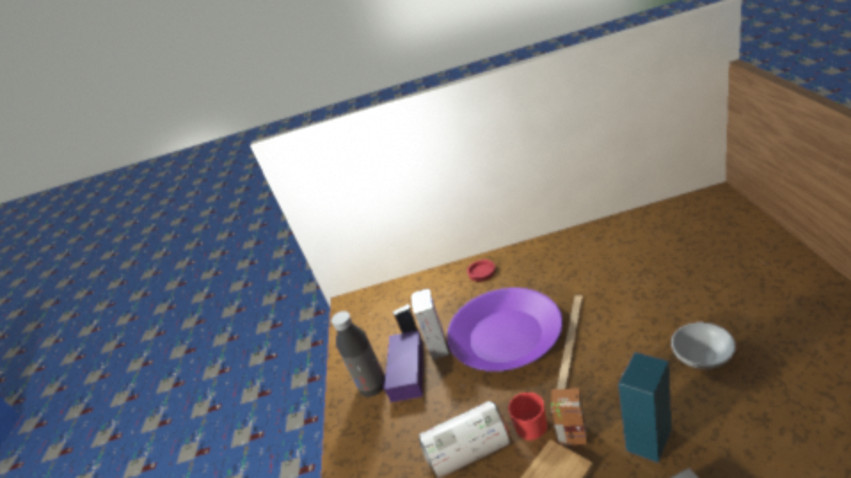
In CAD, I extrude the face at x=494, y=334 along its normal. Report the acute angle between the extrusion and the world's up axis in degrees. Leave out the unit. 0
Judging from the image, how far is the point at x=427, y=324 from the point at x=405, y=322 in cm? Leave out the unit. 8
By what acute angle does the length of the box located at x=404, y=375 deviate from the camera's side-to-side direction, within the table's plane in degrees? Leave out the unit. 89
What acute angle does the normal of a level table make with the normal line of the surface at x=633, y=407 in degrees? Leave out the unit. 90
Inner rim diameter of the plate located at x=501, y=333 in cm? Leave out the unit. 20
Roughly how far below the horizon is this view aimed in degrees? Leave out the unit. 32
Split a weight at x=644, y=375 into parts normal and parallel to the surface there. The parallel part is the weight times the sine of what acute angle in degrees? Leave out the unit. 0
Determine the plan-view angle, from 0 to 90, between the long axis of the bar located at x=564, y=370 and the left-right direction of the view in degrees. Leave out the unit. 70
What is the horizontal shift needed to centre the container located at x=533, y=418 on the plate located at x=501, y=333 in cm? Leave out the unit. 20
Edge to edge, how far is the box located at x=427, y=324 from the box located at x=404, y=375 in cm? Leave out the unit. 1
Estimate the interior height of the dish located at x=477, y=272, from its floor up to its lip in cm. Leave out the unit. 1
